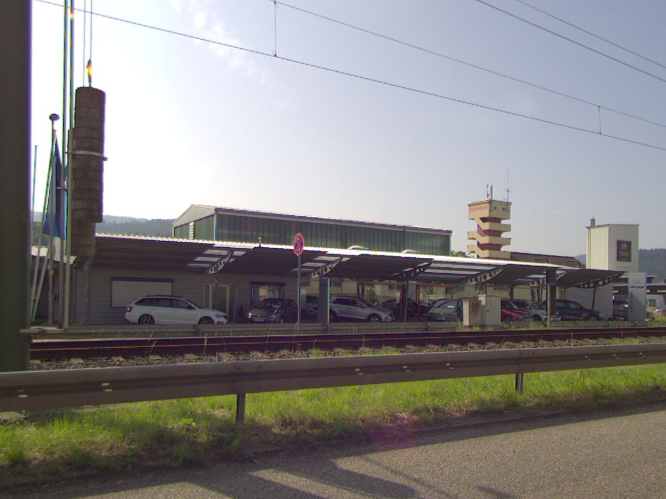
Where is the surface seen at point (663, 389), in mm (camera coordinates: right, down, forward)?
(4731, 1951, 8536)

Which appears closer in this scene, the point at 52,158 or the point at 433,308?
the point at 52,158

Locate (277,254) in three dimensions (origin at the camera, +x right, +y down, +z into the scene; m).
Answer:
(-2.86, 0.27, 29.69)

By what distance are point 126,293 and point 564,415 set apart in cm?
2514

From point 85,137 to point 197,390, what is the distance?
11.3 ft

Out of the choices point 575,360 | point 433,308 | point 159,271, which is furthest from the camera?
point 433,308

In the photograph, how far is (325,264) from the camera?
3115cm

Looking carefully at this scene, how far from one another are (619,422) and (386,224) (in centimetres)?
4731

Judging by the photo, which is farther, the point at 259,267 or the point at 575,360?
the point at 259,267

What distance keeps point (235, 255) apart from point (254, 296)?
423cm

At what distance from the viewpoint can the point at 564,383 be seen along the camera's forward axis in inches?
316

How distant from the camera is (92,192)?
22.8 ft

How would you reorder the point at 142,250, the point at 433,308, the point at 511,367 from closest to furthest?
the point at 511,367
the point at 142,250
the point at 433,308

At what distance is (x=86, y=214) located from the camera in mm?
6858

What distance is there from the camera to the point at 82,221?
23.6 ft

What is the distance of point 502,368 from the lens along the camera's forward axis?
7.51m

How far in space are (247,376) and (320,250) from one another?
23976mm

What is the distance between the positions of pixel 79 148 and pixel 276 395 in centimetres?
361

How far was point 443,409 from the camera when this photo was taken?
6.60m

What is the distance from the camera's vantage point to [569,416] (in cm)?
700

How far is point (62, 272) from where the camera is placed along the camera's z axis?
6.80 metres

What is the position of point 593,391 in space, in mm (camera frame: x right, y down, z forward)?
(3454, 1815, 7848)

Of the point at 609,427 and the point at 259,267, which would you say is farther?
the point at 259,267
